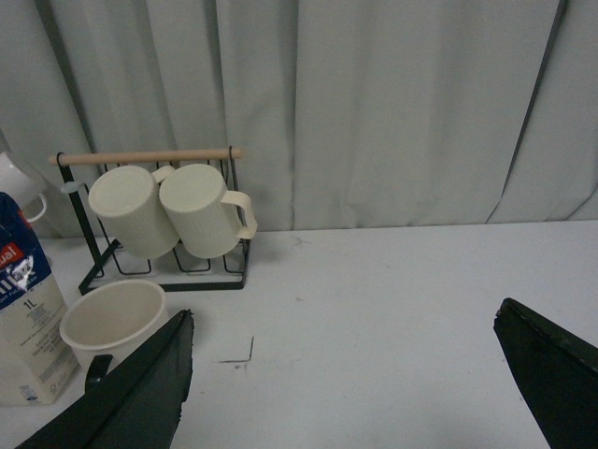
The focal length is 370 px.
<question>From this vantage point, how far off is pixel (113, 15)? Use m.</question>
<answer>The range from the camera to pixel (113, 15) is 0.414 m.</answer>
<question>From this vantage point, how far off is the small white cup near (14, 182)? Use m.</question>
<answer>The range from the camera to the small white cup near (14, 182) is 0.472 m.</answer>
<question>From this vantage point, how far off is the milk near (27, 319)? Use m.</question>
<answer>The range from the camera to the milk near (27, 319) is 0.323 m.</answer>
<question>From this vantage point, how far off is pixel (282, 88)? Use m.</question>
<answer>The range from the camera to pixel (282, 88) is 0.476 m.</answer>
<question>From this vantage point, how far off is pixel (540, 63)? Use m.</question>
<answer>The range from the camera to pixel (540, 63) is 0.460 m.</answer>
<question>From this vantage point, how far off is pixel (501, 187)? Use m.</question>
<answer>The range from the camera to pixel (501, 187) is 0.572 m.</answer>
